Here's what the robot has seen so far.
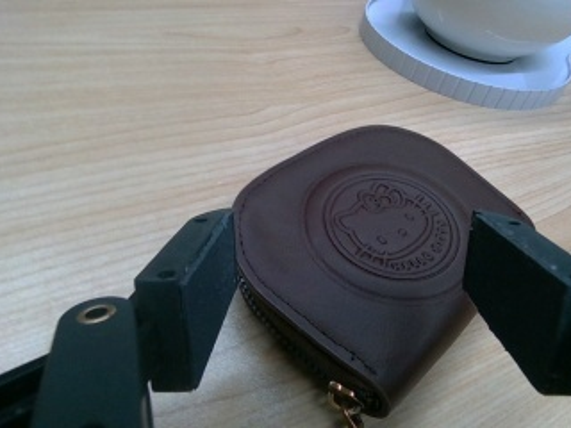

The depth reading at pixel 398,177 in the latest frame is 15 centimetres.
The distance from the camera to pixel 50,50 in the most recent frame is 23 centimetres.
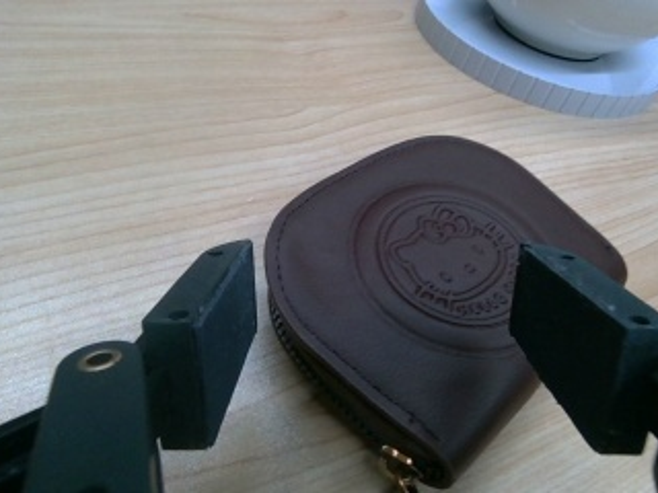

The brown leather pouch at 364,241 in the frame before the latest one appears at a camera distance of 13 centimetres.
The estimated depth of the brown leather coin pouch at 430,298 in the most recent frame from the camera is 12 centimetres.
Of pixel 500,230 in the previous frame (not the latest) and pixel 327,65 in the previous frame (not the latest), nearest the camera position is pixel 500,230 in the previous frame (not the latest).
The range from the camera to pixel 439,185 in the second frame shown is 15 centimetres.
